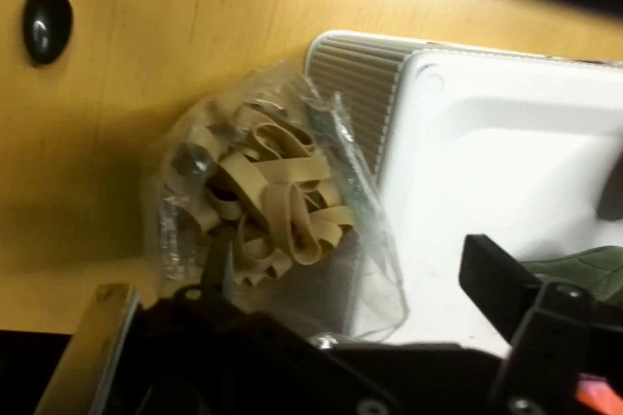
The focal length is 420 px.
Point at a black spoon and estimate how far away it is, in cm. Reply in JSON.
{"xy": [41, 27], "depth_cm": 31.8}
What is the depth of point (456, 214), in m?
0.29
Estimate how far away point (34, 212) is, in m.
0.39
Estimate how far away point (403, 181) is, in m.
0.26
